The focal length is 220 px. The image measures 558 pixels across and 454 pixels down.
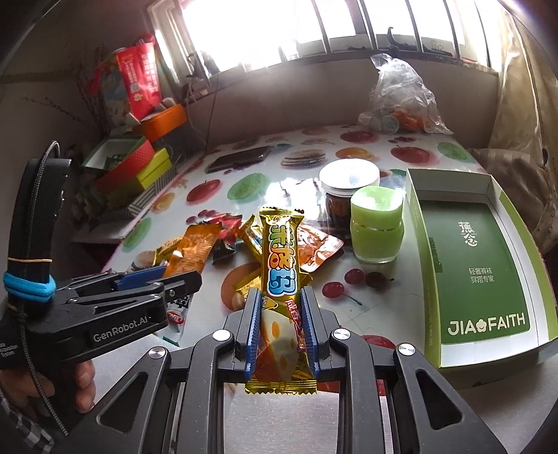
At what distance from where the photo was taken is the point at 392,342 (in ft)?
0.47

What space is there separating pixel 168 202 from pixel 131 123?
363 mm

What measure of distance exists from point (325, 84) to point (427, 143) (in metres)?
0.34

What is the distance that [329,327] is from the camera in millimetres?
84

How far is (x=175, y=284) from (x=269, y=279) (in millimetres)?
73

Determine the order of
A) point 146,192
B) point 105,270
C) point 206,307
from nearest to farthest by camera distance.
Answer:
point 206,307
point 105,270
point 146,192

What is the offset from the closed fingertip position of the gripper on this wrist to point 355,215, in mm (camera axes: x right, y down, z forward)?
(68, -56, 52)

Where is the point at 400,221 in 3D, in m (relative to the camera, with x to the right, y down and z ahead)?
(0.109, -0.015, 0.168)

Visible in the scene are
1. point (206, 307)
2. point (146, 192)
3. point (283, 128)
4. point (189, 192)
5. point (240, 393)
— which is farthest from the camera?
point (283, 128)

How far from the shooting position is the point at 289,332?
0.337 feet

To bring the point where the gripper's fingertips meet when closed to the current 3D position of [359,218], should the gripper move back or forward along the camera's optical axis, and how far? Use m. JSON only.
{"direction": "forward", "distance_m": 0.049}

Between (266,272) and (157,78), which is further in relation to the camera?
(157,78)

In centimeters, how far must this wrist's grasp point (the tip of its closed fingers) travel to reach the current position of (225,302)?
11.2

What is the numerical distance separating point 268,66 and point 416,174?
557 mm

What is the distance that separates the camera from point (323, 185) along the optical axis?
0.746 feet

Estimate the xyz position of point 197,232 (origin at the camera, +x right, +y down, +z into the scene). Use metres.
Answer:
(-0.084, -0.005, 0.215)

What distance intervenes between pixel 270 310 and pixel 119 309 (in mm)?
79

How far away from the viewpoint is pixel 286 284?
11.9 centimetres

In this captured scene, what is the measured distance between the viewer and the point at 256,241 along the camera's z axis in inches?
9.36

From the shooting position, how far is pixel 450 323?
12.8 centimetres

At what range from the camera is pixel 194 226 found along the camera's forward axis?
224 millimetres

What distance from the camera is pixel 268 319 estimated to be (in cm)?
10.7

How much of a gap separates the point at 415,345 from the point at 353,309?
0.07 metres

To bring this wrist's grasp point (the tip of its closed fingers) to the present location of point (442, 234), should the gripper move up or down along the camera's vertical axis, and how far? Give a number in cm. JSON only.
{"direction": "up", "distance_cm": 4.0}

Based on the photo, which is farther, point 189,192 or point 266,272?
point 189,192

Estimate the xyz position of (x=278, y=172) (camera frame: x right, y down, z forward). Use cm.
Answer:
(0.0, -12.6, 40.1)
